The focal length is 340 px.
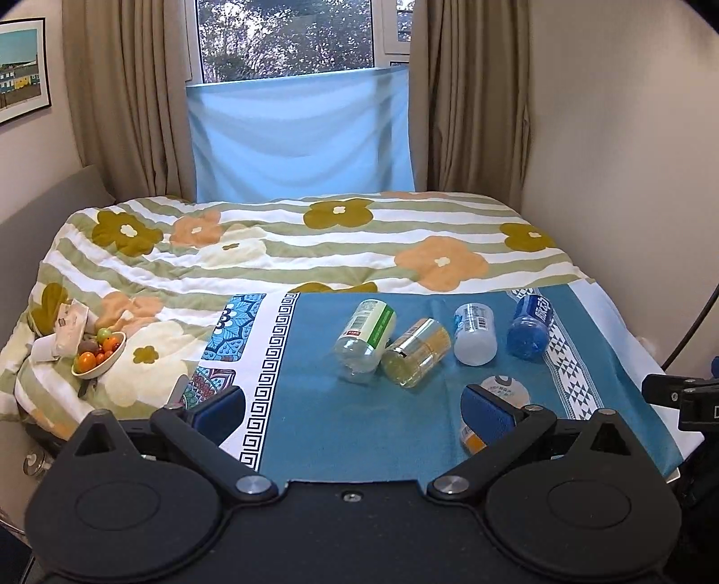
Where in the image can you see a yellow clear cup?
(416, 353)

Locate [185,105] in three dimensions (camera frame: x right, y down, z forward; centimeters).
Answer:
(-79.4, -98.3, 122.9)

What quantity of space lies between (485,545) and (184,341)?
864 millimetres

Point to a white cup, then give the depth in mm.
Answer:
(475, 334), 415 mm

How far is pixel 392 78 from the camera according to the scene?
1315 millimetres

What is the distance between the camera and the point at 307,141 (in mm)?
1491

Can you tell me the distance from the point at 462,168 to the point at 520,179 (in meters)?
0.294

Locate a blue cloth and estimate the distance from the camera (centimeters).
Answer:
(360, 422), 39.0 centimeters

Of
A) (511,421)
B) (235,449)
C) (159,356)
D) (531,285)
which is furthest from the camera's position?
(531,285)

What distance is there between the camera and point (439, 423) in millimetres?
380

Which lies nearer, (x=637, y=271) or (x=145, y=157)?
(x=637, y=271)

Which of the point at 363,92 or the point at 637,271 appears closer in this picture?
the point at 637,271

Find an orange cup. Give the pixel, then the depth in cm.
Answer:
[514, 391], 30.8 cm

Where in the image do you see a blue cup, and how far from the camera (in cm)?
[530,327], 42.0 cm

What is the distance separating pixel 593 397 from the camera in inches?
14.83

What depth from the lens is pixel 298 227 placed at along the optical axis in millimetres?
1170

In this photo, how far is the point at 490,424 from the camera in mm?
112

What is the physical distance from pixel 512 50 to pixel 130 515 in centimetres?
174.2

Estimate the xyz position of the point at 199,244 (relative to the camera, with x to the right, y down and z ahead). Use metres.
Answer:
(-0.582, -0.256, 1.162)

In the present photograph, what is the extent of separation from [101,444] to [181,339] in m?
0.799

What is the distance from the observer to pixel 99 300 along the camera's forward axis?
0.848 meters

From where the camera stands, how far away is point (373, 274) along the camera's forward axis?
3.125 ft

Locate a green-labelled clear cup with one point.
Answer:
(366,335)
